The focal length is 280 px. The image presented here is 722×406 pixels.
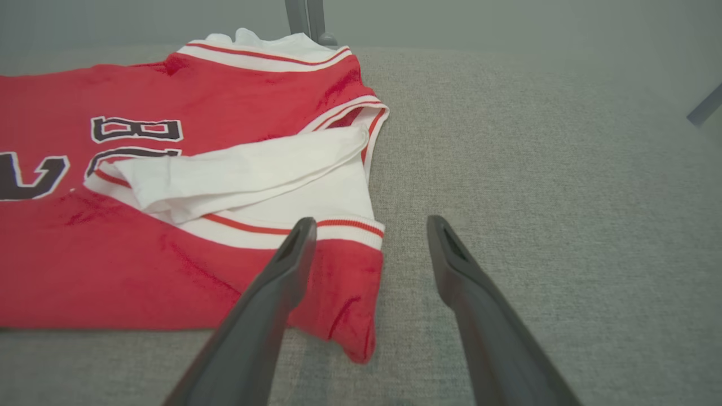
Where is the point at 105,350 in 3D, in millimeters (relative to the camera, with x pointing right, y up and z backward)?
(-112, -66, -117)

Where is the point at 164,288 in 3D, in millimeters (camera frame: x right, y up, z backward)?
(-90, -40, -126)

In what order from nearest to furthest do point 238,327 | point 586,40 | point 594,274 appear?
point 238,327 → point 594,274 → point 586,40

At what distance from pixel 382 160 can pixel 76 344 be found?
0.595 ft

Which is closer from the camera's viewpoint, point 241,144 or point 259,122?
point 241,144

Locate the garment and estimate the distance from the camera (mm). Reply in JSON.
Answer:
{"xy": [169, 254], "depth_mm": 135}

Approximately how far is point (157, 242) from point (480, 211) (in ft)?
0.579

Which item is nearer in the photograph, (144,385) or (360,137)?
(144,385)

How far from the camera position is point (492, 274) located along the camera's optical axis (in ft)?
0.467

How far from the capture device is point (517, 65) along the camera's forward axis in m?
0.280

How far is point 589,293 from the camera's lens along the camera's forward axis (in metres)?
0.139

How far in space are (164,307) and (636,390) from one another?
0.213 m

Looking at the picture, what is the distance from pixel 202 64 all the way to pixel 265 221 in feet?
0.567

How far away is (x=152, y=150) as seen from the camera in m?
0.179

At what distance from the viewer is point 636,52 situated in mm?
565

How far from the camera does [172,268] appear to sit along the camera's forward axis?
0.431 feet

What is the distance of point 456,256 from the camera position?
8.5 centimetres

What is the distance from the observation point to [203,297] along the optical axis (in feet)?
0.408
